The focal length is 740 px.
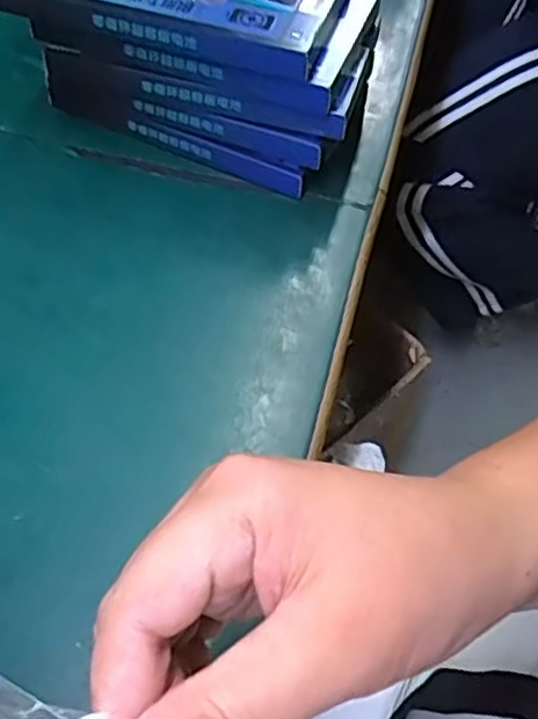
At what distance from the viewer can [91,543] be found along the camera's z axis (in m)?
0.297

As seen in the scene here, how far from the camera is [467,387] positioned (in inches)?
47.36

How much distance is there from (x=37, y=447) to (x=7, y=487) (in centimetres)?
2.1

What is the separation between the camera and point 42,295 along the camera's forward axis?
362 millimetres

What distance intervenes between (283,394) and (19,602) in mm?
139

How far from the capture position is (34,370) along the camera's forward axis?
0.338m

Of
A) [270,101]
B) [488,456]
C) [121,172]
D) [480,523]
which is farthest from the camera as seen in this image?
[121,172]

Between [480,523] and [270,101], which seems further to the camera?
[270,101]

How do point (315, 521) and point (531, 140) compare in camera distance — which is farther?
point (531, 140)

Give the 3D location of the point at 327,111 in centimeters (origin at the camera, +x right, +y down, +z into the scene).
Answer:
(2.9, -12.2, 36.9)

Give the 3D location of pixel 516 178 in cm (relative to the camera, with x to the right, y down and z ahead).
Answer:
(32.1, -23.6, 97.5)

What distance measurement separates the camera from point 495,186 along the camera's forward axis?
3.179 feet

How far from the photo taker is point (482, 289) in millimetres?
1062

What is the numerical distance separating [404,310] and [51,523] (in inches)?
35.59

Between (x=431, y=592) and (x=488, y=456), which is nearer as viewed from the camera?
(x=431, y=592)

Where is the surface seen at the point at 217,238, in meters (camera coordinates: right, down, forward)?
(-0.027, -0.064, 0.394)

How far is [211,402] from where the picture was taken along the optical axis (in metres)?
0.334

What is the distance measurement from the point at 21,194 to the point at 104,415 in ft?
0.505

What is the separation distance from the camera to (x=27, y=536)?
0.966ft

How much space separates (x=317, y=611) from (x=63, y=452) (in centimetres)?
17.7

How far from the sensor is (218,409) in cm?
33.3

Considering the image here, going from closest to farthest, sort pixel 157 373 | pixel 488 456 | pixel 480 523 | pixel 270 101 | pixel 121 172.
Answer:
pixel 480 523 < pixel 488 456 < pixel 157 373 < pixel 270 101 < pixel 121 172

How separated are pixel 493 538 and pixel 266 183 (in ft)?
0.869
